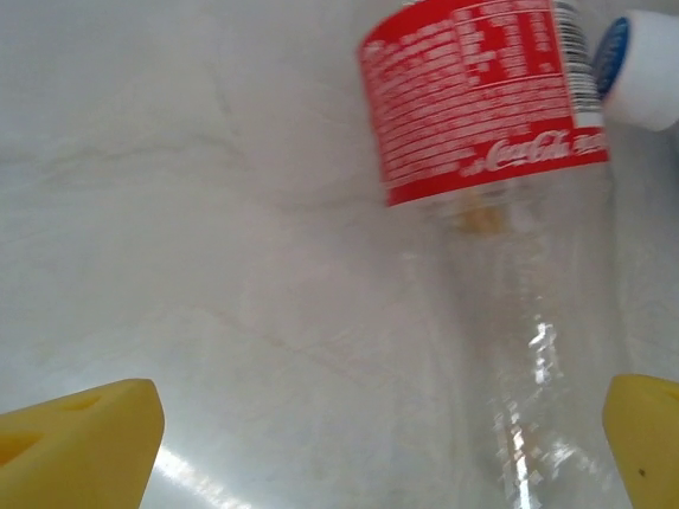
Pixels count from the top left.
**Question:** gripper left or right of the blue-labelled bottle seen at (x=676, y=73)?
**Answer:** Left

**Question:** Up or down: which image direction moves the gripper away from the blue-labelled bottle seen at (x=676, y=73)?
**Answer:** Down

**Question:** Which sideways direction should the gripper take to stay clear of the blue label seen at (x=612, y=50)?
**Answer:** Left

